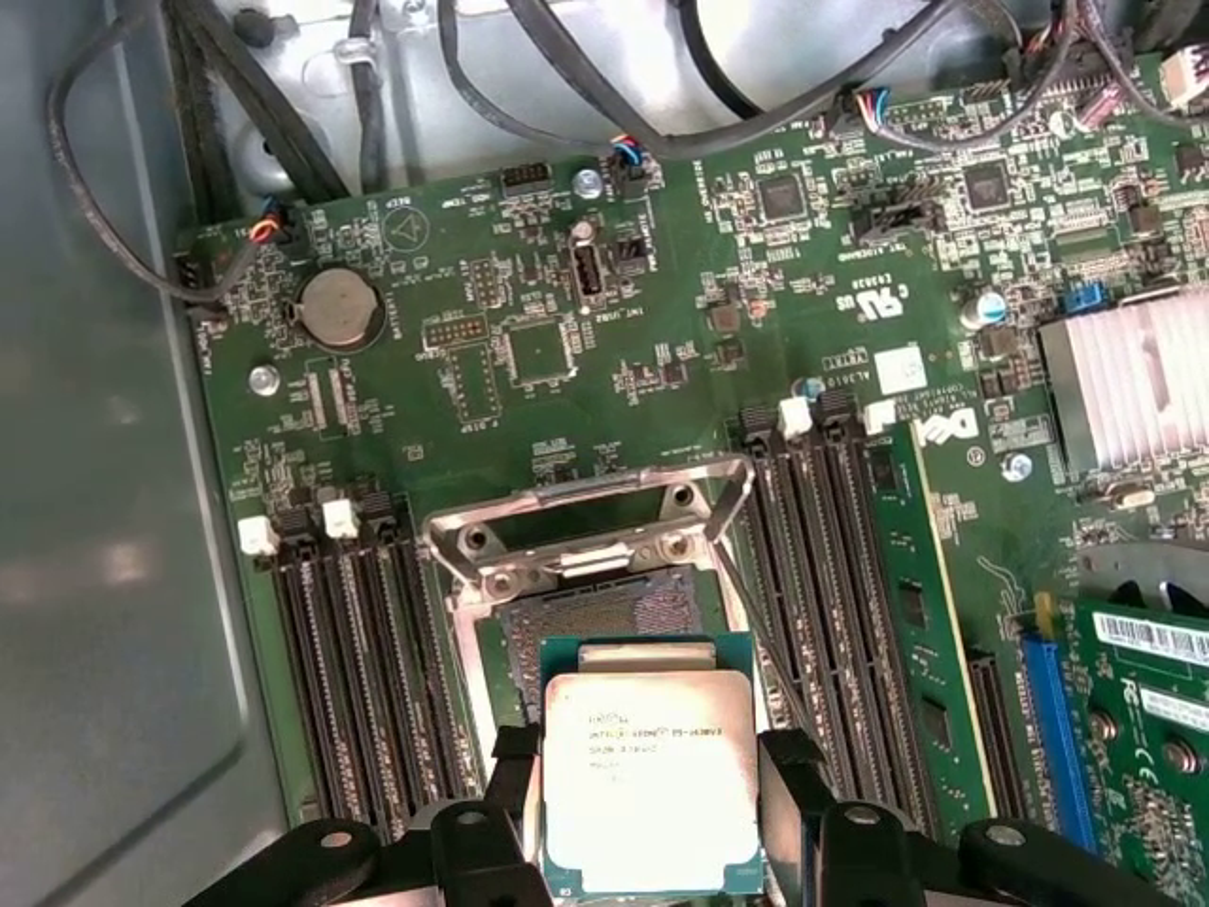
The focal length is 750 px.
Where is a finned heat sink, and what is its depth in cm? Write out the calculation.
Location: (1134, 390)
Opposite edges: (1123, 307), (1155, 459)
Span in the image = √((1155 - 1123)² + (459 - 307)²) = 155 px
True span ≈ 4.1 cm
Depth = focal length × true span / span in the image = 750 × 4.1 / 155 = 19.8 cm
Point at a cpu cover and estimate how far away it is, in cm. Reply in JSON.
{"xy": [577, 509], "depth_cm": 19.9}
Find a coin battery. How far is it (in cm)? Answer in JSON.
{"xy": [342, 307], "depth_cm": 19.3}
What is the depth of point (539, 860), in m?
0.14
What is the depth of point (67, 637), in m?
0.13
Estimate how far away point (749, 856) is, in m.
0.15
